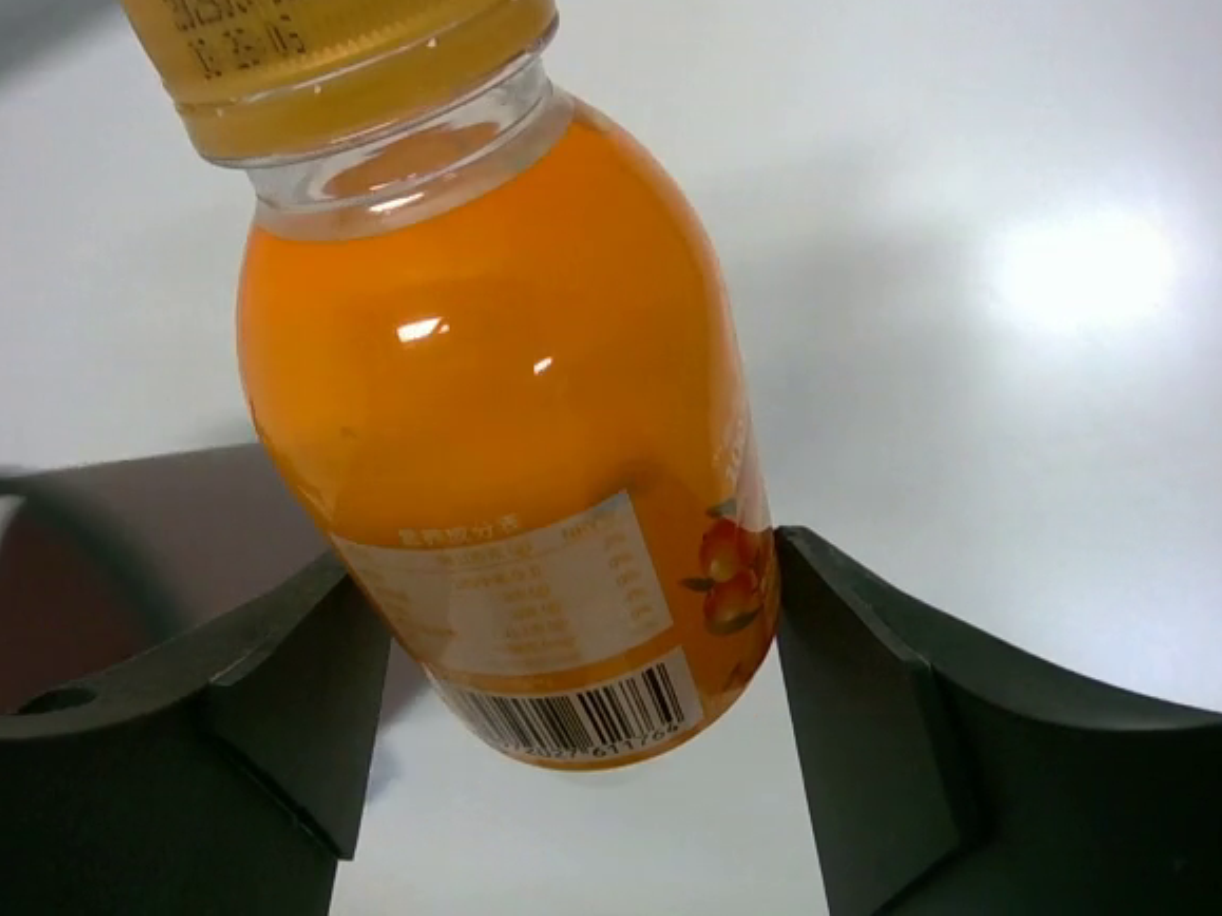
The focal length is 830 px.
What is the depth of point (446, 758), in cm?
53.8
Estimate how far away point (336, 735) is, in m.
0.107
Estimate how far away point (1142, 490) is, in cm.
36.9
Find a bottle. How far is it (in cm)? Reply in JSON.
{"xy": [488, 355], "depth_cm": 8.5}
